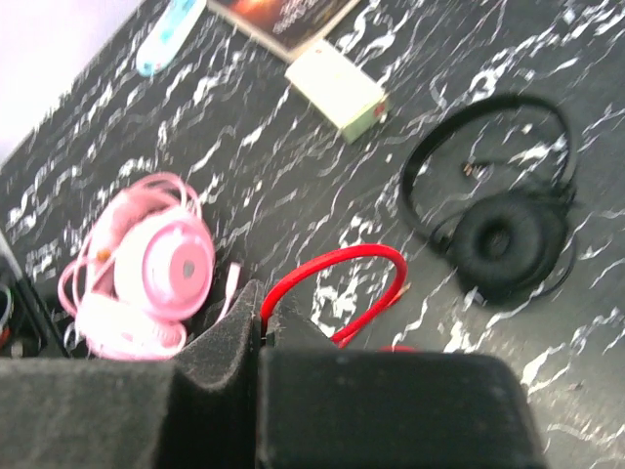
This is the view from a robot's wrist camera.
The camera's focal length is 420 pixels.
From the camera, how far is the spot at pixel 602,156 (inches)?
14.3in
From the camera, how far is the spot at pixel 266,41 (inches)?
21.1in
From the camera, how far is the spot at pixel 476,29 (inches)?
17.6in
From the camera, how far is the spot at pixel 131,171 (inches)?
22.1in
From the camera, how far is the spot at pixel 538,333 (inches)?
13.2in
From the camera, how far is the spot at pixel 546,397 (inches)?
12.6in
